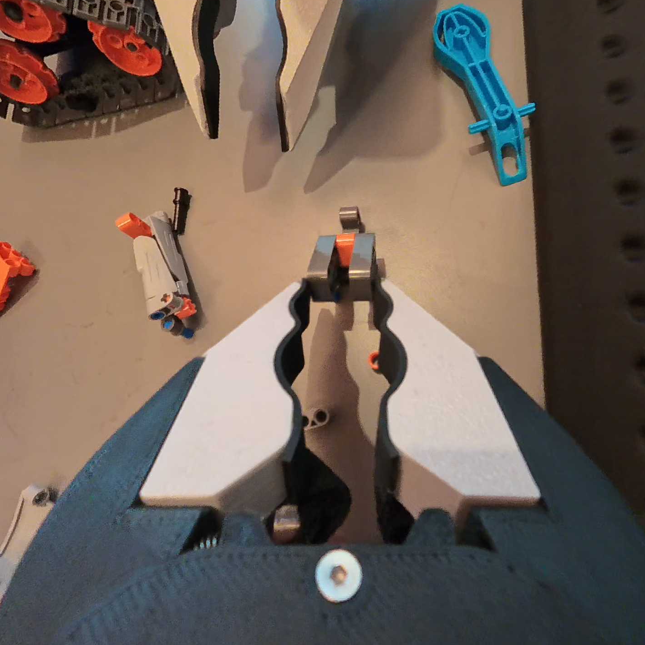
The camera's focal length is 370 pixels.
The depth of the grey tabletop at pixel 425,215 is 17.0 centimeters.
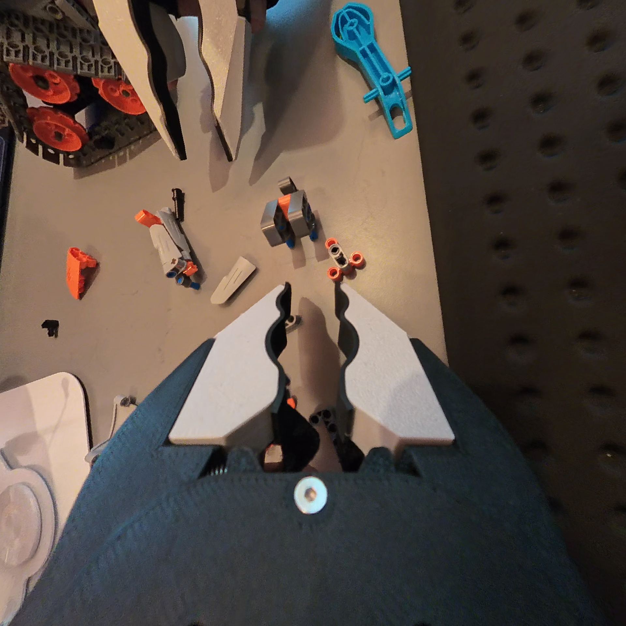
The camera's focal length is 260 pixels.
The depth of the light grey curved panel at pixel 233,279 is 17.9 centimeters.
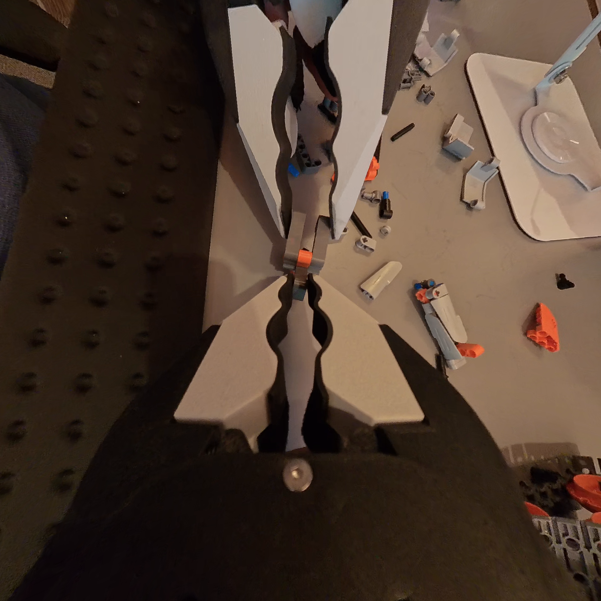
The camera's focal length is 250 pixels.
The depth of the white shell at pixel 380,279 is 19.3 centimeters.
